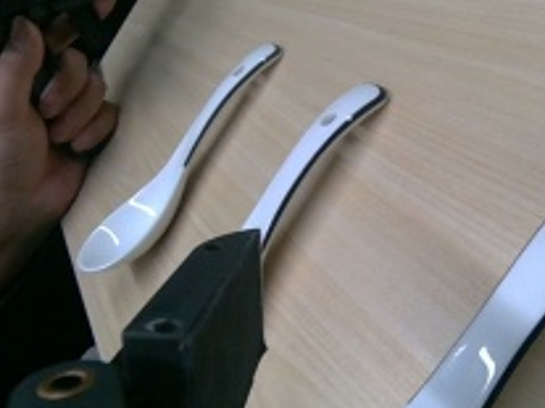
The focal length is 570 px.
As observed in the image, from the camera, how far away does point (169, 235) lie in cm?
27.6

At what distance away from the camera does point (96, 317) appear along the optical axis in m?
0.305

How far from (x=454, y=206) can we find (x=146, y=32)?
0.365m

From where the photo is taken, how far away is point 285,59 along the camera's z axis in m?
0.262

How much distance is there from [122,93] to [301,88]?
0.231 metres

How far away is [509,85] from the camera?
151 millimetres

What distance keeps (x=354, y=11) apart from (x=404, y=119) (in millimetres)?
74

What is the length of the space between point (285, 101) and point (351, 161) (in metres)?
0.063

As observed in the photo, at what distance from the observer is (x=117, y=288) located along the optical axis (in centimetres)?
29.7

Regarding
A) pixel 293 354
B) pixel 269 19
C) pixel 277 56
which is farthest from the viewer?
pixel 269 19

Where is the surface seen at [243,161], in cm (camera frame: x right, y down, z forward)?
(-1.1, -1.8, 25.1)

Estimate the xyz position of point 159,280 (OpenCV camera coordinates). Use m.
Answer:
(-0.049, 0.034, 0.266)

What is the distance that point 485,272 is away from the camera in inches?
5.21

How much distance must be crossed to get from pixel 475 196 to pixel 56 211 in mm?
326

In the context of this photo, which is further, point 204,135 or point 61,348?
point 61,348

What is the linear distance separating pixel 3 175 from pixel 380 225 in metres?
0.283

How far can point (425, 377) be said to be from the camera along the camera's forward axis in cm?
13.4

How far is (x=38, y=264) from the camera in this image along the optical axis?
1.372 feet

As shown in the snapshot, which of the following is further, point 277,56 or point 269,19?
point 269,19

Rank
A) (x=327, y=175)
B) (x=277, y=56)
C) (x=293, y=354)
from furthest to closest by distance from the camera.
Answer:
(x=277, y=56), (x=327, y=175), (x=293, y=354)

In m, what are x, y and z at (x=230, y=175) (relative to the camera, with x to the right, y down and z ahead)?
(-0.017, -0.012, 0.256)

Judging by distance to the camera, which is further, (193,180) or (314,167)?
(193,180)

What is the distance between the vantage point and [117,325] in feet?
0.918
